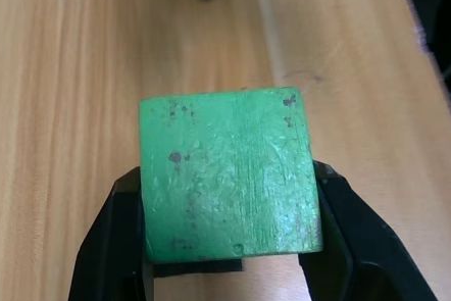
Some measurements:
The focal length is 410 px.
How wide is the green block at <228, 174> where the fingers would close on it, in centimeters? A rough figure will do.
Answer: 4 centimeters
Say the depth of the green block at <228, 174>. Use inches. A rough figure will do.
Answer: 4 inches
